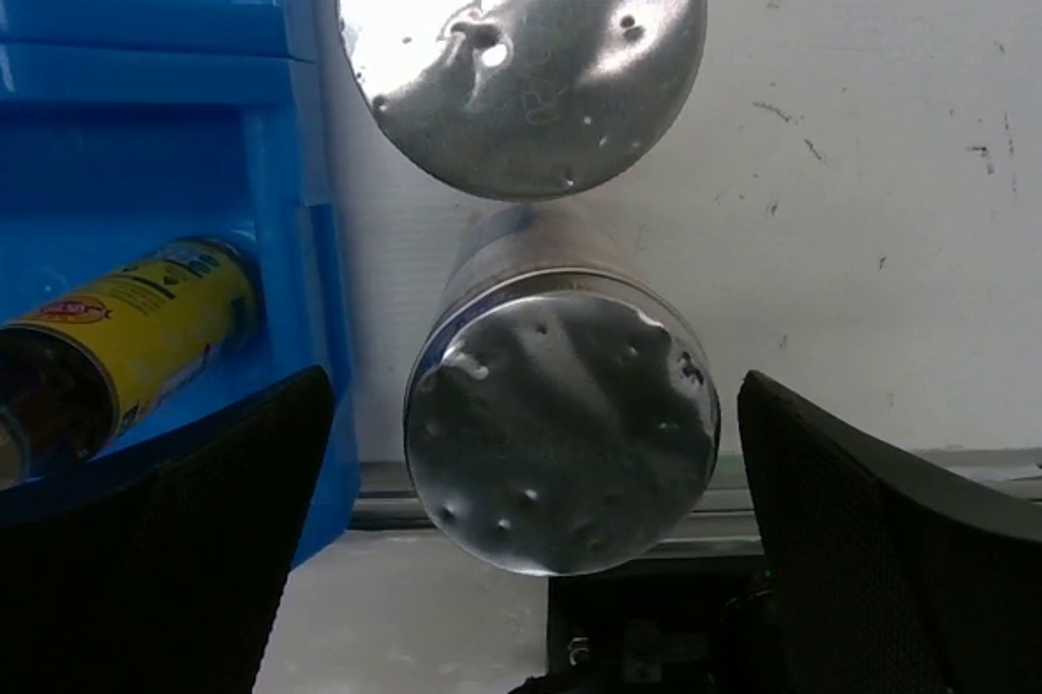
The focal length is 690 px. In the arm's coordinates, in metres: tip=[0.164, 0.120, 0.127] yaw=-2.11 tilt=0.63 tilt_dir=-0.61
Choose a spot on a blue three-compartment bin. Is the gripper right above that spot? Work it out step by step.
Blue three-compartment bin: at (161, 71)
Going straight down, the gripper lands at: (533, 386)
Error right in the picture: about -0.086 m
Error up in the picture: about 0.066 m
Picture right, in the arm's axes = (cos(yaw), sin(yaw)) = (cos(-2.11), sin(-2.11)) = (-0.513, -0.858)
Picture up, in the arm's axes = (-sin(yaw), cos(yaw)) = (0.858, -0.513)
Move = error right * picture right + error up * picture up = -0.086 * (-0.513, -0.858) + 0.066 * (0.858, -0.513) = (0.101, 0.040) m
New position = tip + move = (0.164, 0.120) + (0.101, 0.040) = (0.265, 0.160) m
Length of the move = sqrt(0.101^2 + 0.040^2) = 0.109 m
Lined up (within 0.02 m)? 0.109 >= 0.02, so no
